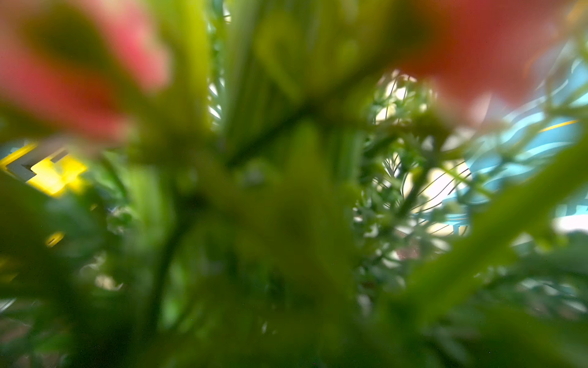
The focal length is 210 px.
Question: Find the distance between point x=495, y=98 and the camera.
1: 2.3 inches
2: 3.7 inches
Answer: 2

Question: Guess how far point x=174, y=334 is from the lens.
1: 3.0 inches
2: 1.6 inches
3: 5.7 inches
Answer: 1

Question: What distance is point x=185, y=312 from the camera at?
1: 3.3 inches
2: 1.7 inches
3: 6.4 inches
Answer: 1

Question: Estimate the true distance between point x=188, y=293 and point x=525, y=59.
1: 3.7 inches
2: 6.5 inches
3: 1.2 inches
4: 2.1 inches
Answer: 2

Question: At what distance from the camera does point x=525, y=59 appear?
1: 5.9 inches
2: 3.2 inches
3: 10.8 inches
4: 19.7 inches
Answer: 2

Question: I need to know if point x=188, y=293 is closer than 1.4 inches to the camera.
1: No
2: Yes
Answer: 1

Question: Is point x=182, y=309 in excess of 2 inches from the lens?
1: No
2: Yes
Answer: 2

